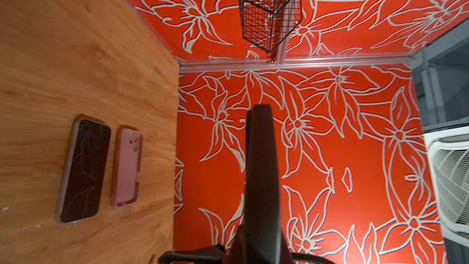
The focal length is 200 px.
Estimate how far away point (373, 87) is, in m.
0.801
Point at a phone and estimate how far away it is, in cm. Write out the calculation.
Position in the image: (81, 188)
Endpoints: (65, 168), (103, 174)
Apparent size = √((103 - 65)² + (174 - 168)²) = 38 px
True size ≈ 6.4 cm
Distance from the camera = focal length × true size / apparent size = 200 × 6.4 / 38 = 33.7 cm
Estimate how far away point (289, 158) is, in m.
0.761
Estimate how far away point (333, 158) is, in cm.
75.5
